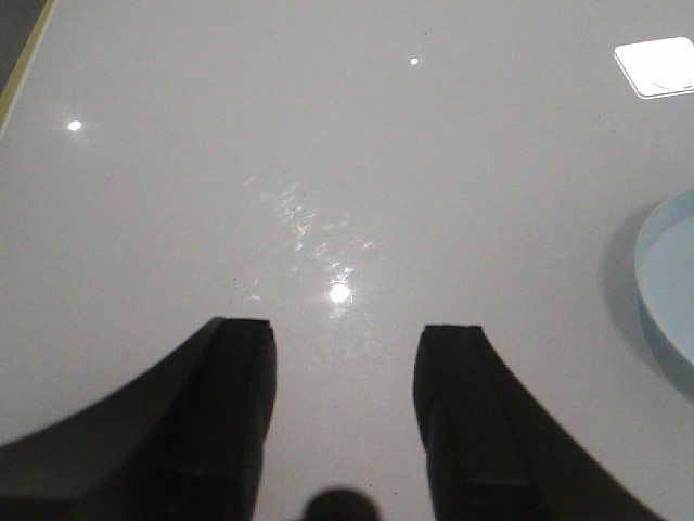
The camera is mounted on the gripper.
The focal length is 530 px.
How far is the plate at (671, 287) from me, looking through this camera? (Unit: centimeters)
37.7 centimeters

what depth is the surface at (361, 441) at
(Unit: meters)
0.340 meters

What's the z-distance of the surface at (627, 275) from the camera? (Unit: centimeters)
38.7 centimeters

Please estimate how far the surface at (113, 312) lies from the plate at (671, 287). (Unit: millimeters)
414 millimeters

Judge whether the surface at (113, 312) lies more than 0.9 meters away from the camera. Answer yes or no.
no

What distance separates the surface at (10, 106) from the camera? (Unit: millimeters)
605 millimeters

